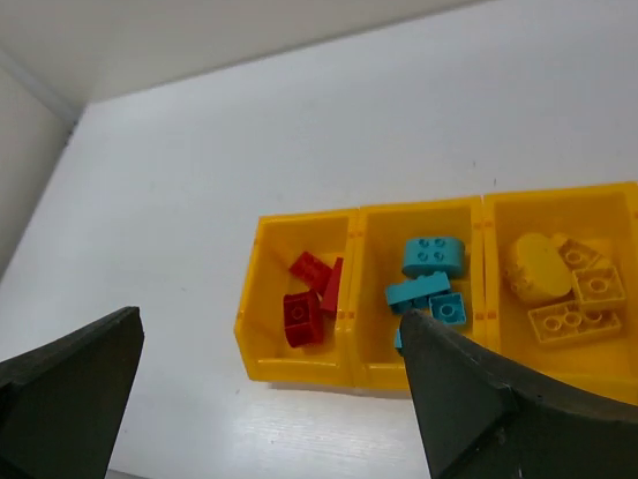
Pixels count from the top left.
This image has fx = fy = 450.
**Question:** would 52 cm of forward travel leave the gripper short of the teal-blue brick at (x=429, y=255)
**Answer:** No.

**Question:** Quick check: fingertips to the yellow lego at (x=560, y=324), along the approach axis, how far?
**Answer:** 131 mm.

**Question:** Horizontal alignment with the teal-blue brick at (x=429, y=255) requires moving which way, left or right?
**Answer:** Right.

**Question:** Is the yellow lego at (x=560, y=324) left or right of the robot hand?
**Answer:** Right.

